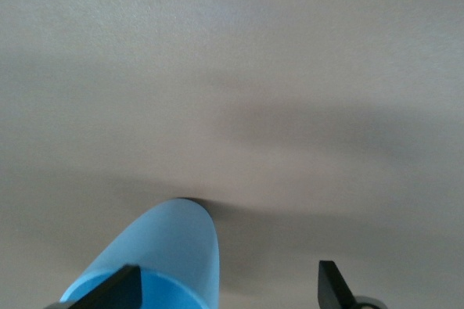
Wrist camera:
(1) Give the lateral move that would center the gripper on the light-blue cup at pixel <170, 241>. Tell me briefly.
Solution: From here, 3.6 centimetres left.
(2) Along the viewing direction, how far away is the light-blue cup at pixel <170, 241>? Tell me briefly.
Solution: 17.4 centimetres from the camera.
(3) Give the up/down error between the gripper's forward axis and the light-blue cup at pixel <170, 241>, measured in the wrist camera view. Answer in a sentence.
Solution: That's 1.0 centimetres up, gripper frame.
